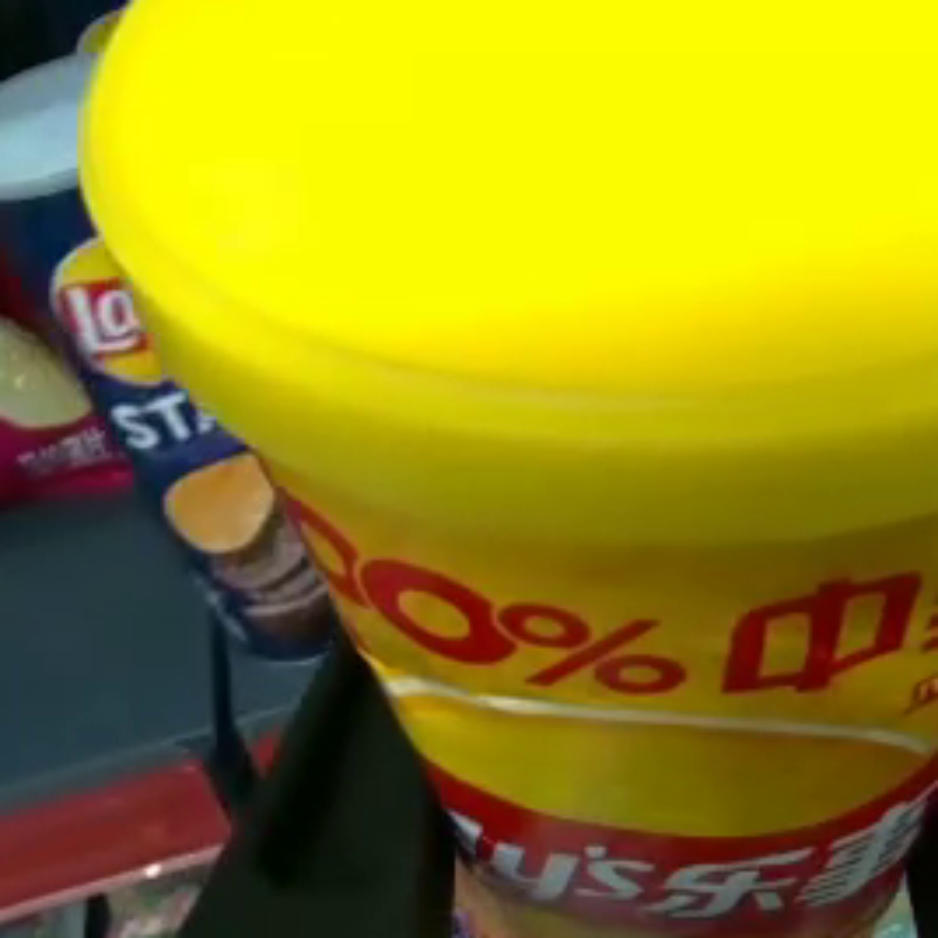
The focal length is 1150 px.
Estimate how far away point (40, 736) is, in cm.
42.9
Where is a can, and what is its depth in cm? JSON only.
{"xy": [1, 152], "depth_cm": 28.4}
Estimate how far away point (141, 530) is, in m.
0.506
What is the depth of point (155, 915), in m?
0.815
